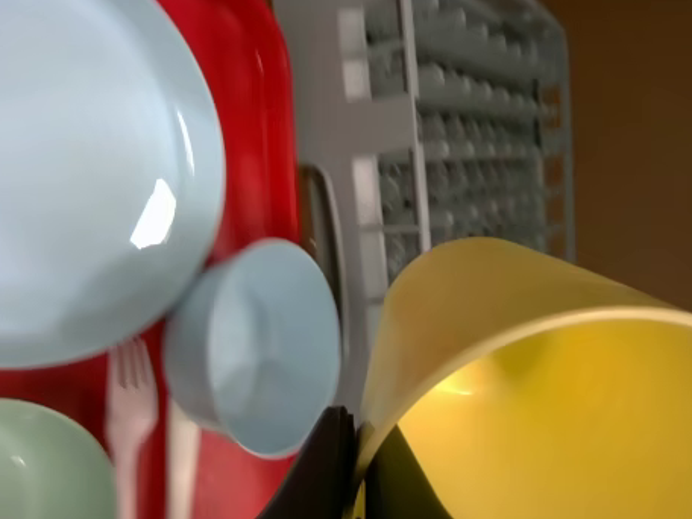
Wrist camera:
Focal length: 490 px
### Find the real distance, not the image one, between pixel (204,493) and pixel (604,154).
Roughly 68.0 cm

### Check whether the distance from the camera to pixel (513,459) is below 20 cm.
Yes

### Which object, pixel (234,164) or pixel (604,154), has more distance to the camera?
Pixel (604,154)

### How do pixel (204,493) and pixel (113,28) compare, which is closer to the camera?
Pixel (113,28)

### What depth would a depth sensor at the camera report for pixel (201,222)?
Roughly 27.4 cm

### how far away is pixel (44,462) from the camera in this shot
Roughly 21.1 cm

